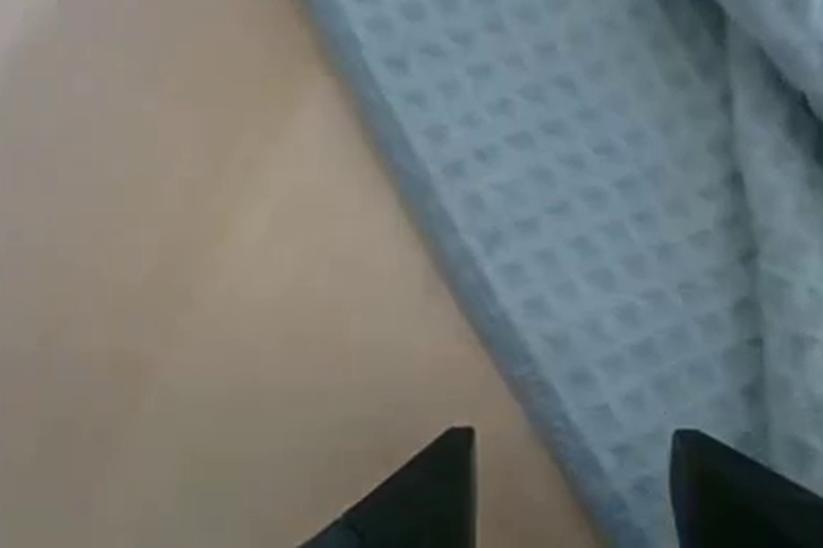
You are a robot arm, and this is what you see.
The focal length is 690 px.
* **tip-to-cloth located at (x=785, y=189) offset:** 4 cm right, then 4 cm up, then 3 cm forward
